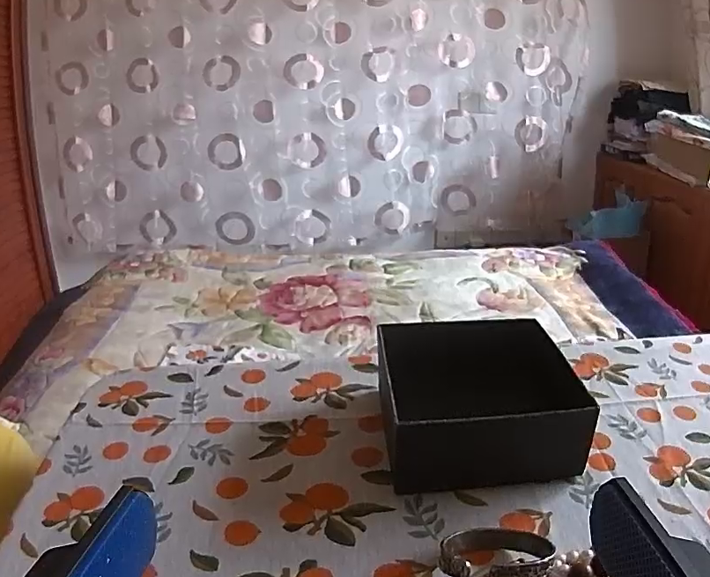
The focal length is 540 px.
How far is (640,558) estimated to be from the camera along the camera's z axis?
3.12 inches

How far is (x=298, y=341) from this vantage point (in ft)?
3.614

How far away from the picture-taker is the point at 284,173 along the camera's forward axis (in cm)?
215.7

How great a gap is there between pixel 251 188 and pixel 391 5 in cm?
93.3

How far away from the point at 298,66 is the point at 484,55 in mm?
753

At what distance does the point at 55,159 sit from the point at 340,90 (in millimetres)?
1221

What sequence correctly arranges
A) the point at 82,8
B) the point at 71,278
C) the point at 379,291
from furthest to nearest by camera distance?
the point at 71,278 > the point at 82,8 > the point at 379,291

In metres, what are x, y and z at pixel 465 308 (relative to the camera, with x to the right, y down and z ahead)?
(0.251, 0.045, 1.215)

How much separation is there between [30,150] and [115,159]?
941 millimetres

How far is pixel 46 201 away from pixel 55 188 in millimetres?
73

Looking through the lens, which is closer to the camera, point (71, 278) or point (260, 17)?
point (260, 17)

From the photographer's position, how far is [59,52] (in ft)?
6.066

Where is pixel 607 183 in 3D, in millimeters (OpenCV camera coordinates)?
(1095, -476, 2163)

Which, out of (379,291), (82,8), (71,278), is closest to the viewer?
(379,291)

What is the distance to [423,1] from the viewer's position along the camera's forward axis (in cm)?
194.7

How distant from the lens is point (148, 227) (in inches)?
85.28

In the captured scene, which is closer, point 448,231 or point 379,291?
point 379,291

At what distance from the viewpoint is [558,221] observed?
2.285m

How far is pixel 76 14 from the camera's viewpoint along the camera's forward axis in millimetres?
1802

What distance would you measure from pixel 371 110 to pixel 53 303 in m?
1.417

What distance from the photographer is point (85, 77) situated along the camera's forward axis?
1.905 meters

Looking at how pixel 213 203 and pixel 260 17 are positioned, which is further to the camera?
pixel 213 203

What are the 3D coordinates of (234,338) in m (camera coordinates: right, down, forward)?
(-0.250, 0.102, 1.106)
